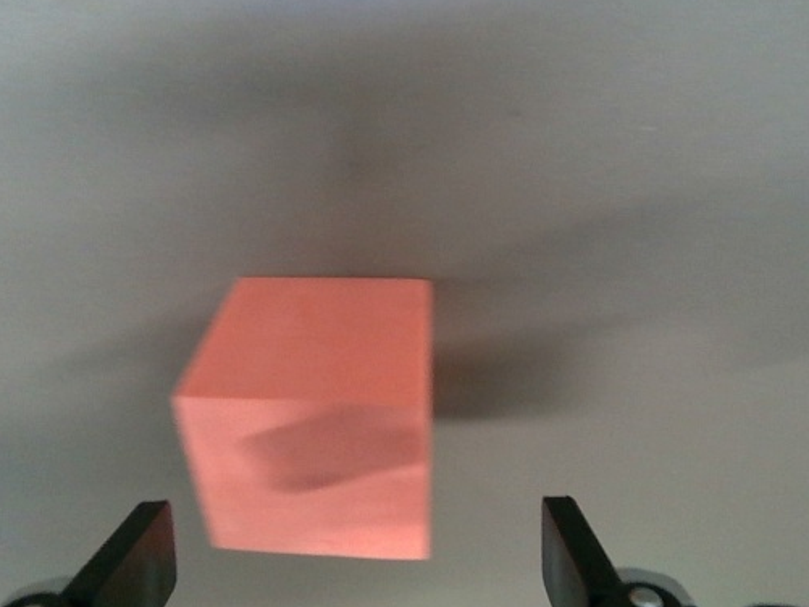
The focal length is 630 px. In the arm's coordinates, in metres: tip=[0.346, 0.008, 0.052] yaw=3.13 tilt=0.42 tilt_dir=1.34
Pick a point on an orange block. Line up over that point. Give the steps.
Orange block: at (314, 414)
Where the gripper would land: (362, 490)
Error right in the picture: about -0.011 m
Error up in the picture: about 0.027 m
Picture right, in the arm's axes = (cos(yaw), sin(yaw)) = (cos(3.13), sin(3.13)) = (-1.000, 0.012)
Picture up, in the arm's axes = (-sin(yaw), cos(yaw)) = (-0.012, -1.000)
Move = error right * picture right + error up * picture up = -0.011 * (-1.000, 0.012) + 0.027 * (-0.012, -1.000) = (0.011, -0.027) m
New position = tip + move = (0.346, 0.008) + (0.011, -0.027) = (0.357, -0.019) m
Distance to move = sqrt(0.011^2 + (-0.027)^2) = 0.029 m
Lined up already (within 0.02 m)? 0.029 >= 0.02, so no
